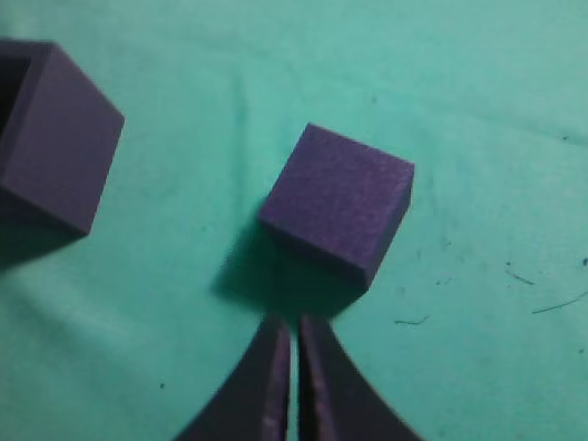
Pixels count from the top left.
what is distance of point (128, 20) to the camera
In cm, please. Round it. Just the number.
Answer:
38
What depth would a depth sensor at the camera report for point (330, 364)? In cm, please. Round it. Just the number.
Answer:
9
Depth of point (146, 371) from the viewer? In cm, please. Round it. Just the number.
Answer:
29
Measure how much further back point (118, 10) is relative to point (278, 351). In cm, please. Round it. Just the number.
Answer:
29
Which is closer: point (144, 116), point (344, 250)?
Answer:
point (344, 250)
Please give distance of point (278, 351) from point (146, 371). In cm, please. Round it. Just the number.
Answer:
21
